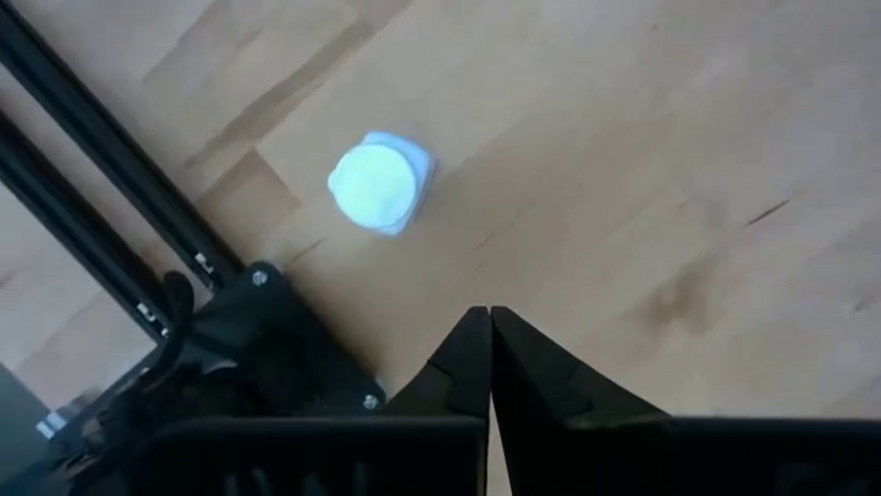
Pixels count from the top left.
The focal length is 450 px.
### Is the white bottle within a radius of 5.7 centimeters around the gripper fingertips? (Y/N)
N

